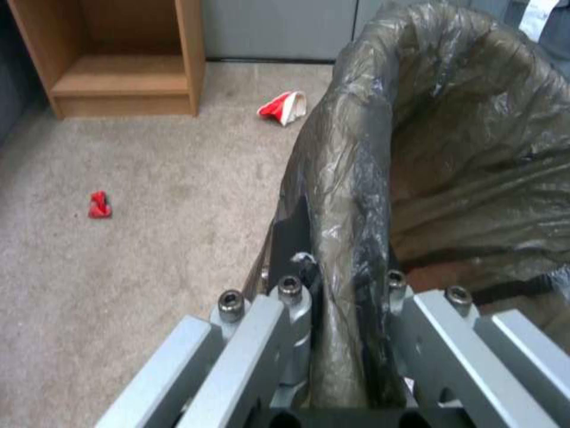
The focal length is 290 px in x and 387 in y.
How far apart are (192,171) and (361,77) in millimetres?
650

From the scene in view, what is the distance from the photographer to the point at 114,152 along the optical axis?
740mm

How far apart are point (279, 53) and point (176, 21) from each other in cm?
36.9

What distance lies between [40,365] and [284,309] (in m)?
0.525

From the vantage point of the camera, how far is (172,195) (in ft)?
2.181

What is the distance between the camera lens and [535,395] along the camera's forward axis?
70 mm

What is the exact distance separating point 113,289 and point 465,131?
21.82 inches

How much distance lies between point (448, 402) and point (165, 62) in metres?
1.014

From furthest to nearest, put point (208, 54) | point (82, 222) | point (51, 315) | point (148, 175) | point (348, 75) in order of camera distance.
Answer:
1. point (208, 54)
2. point (148, 175)
3. point (82, 222)
4. point (51, 315)
5. point (348, 75)

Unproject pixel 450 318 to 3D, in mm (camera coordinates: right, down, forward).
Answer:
(46, 21, 80)

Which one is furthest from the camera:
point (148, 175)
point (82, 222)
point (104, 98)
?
point (104, 98)

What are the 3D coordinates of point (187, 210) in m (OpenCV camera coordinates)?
(-0.214, -0.011, 0.641)

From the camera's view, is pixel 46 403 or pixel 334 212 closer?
pixel 334 212

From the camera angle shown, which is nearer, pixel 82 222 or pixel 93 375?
pixel 93 375

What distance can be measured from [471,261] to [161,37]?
1079 millimetres

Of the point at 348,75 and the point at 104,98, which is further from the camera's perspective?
the point at 104,98

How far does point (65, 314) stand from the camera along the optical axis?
0.483m

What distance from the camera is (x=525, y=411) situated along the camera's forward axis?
0.191 ft

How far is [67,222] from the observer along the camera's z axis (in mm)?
599

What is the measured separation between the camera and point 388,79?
0.125m

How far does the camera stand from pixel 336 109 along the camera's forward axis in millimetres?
120

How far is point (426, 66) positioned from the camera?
0.493 feet

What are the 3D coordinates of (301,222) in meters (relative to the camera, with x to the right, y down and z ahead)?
(0.007, 0.002, 0.131)
